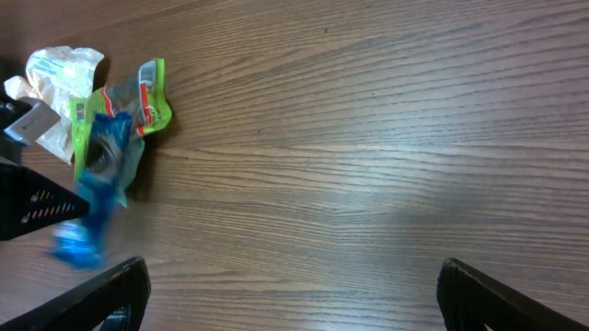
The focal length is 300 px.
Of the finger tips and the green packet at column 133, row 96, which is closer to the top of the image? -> The green packet at column 133, row 96 is nearer the top of the image than the finger tips.
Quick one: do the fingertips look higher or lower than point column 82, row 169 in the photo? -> The fingertips are lower in the photo.
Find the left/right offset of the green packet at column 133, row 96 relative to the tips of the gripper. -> 22.6 centimetres to the left to line up with the green packet at column 133, row 96.
